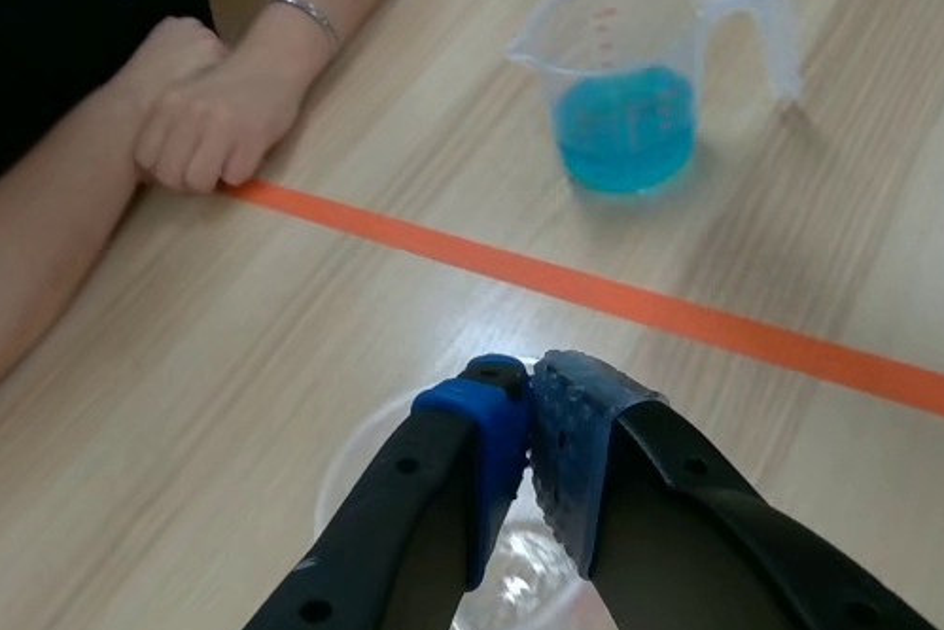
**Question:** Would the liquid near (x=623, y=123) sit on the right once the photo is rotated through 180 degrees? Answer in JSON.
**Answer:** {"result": "no"}

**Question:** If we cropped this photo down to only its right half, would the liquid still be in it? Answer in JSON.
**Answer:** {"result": "yes"}

